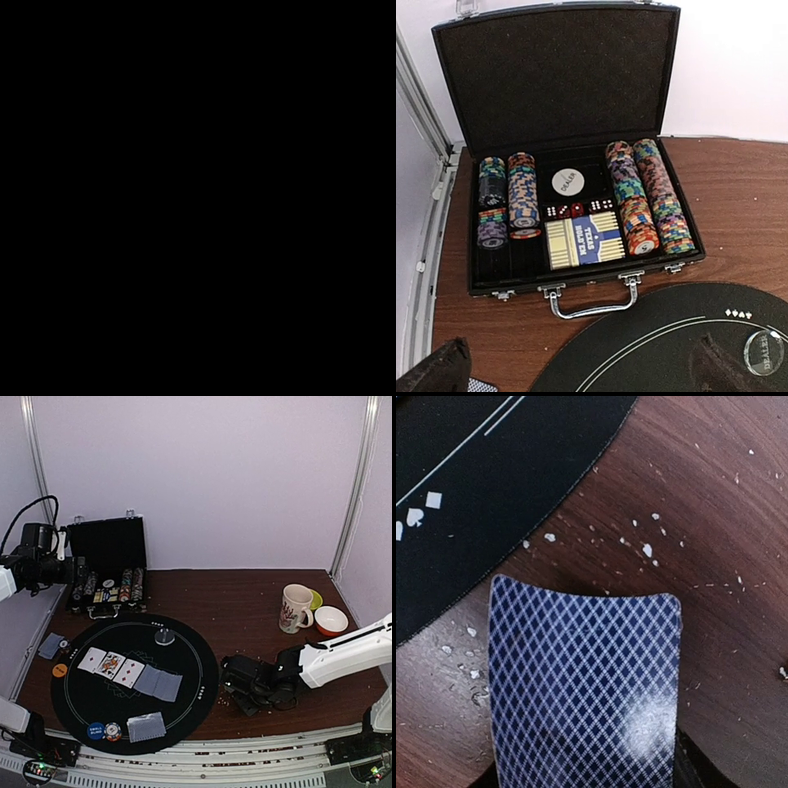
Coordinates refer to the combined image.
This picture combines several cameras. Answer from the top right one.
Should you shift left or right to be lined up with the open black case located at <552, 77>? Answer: Left, no doubt.
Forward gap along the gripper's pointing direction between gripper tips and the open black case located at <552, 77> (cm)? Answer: Around 31.3cm to go.
